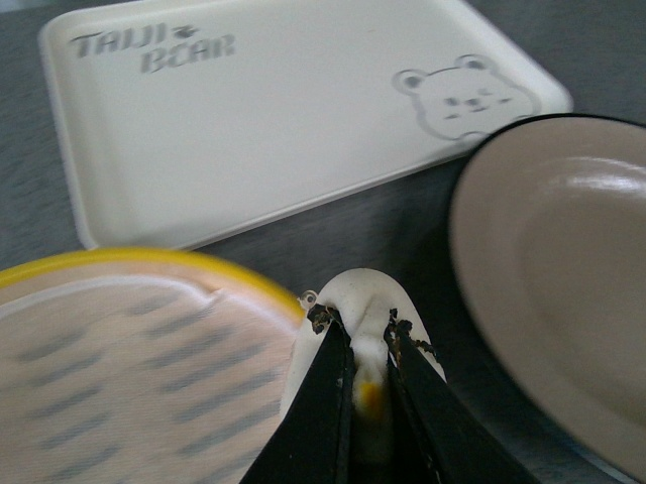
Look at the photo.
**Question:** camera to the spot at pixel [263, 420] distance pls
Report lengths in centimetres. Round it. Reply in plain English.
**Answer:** I'd estimate 17 centimeters.

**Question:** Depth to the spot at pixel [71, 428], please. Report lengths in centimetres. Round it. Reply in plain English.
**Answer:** Estimated at 16 centimeters.

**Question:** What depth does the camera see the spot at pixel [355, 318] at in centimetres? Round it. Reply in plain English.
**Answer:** 9 centimeters, roughly.

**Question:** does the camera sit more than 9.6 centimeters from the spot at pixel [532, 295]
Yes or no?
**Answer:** Yes

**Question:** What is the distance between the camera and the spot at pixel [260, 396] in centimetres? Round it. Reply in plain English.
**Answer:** Roughly 17 centimeters from the viewpoint.

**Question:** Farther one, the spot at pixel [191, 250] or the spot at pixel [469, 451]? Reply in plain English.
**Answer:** The spot at pixel [191, 250] is further away.

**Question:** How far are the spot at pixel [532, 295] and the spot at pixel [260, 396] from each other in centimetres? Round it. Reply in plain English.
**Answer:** Roughly 16 centimeters.

